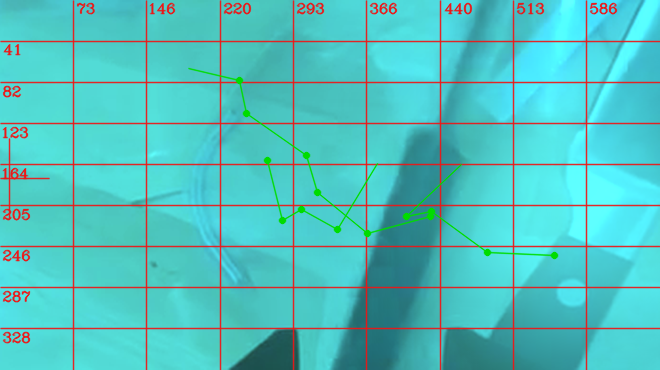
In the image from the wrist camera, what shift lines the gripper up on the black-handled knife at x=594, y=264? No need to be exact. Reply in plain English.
Slide 5 cm right and 1 cm up.
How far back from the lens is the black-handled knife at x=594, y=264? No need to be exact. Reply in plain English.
About 13 cm from the camera.
